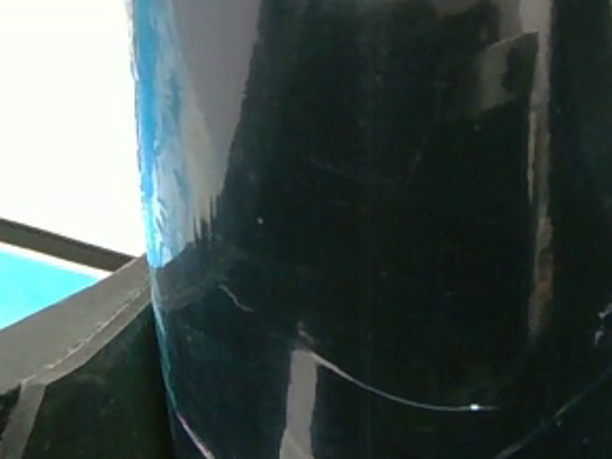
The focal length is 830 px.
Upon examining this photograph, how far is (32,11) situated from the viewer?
0.394 meters

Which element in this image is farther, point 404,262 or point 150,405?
point 150,405

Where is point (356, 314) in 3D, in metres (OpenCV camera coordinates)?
(0.005, 0.008, 0.077)

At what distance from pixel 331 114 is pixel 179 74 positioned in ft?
0.053

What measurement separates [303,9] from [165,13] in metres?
0.016

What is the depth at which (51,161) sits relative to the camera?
0.371 metres

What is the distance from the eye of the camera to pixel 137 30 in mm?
80

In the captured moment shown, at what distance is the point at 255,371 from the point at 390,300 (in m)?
0.019

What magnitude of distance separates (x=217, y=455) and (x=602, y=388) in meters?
0.044

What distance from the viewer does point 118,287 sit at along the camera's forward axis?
0.375 ft

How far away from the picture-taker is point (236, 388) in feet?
0.299

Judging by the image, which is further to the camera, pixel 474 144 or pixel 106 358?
pixel 106 358

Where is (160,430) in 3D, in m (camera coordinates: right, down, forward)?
(-0.019, 0.026, 0.117)

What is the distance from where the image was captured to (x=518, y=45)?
6.3 centimetres

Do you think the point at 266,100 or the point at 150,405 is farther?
the point at 150,405

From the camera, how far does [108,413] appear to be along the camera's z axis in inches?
3.96

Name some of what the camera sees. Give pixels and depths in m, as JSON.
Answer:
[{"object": "tube", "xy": [427, 148], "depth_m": 0.067}]

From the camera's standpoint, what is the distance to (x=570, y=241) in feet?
0.241
